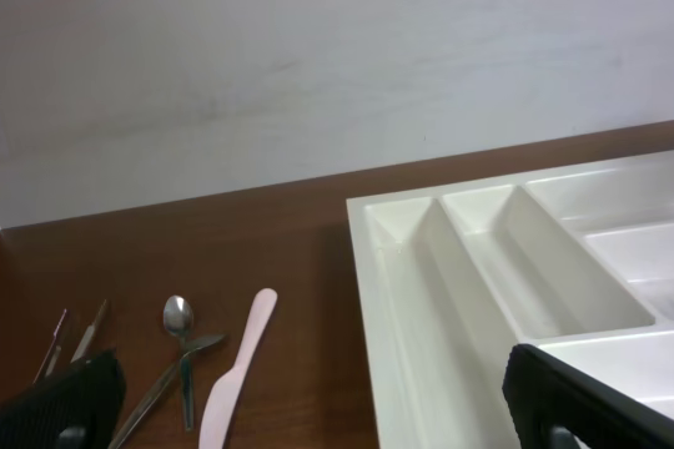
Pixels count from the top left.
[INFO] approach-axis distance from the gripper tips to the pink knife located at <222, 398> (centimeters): 14
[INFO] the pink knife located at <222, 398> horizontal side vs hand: left
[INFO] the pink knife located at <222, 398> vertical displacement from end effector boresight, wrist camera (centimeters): down: 18
